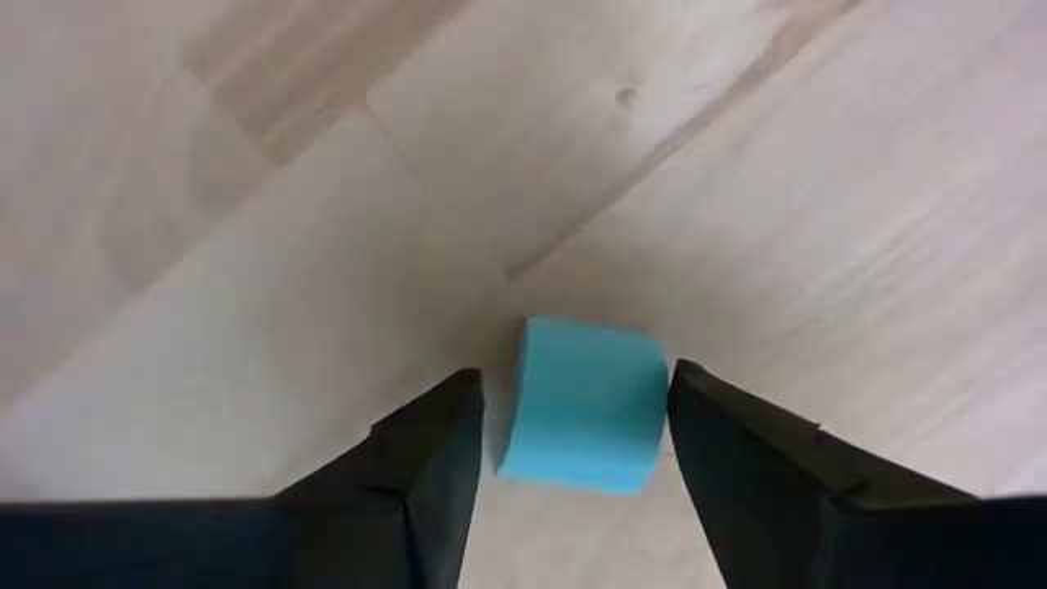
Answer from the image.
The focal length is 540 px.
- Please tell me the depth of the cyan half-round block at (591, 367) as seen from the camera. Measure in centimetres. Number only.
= 9.9
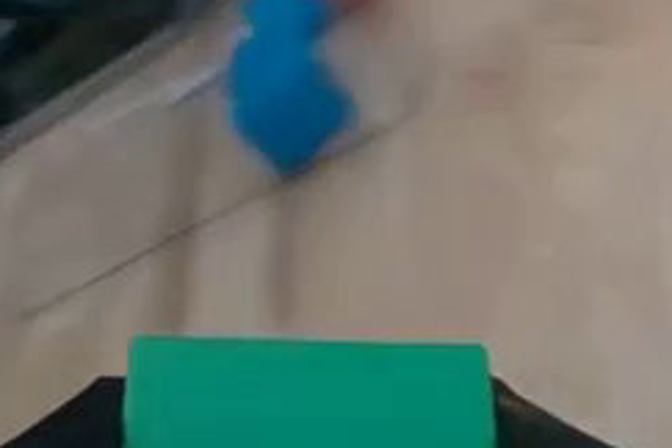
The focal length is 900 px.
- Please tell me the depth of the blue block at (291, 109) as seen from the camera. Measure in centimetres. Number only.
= 32.8
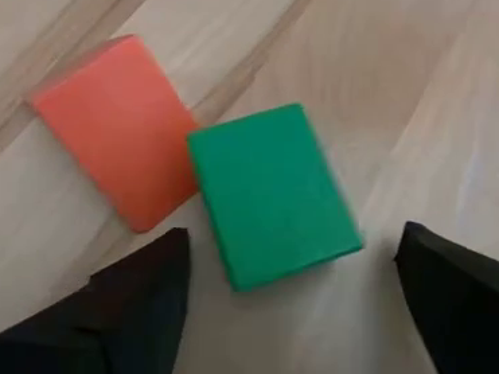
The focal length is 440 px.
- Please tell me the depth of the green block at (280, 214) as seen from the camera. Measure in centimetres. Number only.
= 9.5
